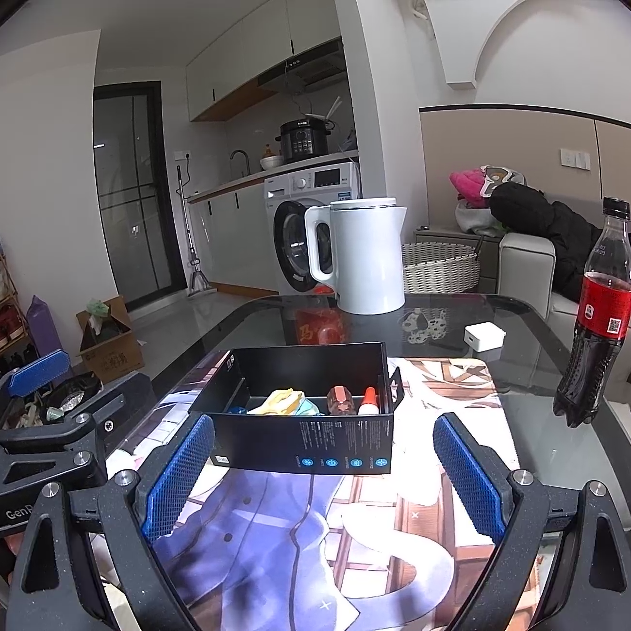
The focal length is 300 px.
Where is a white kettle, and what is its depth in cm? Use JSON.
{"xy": [365, 277], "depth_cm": 55.8}
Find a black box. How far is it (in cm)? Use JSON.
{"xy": [333, 445], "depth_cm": 23.2}
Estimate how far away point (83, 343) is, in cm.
116.0
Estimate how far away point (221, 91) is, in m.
1.664
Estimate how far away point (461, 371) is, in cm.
36.7
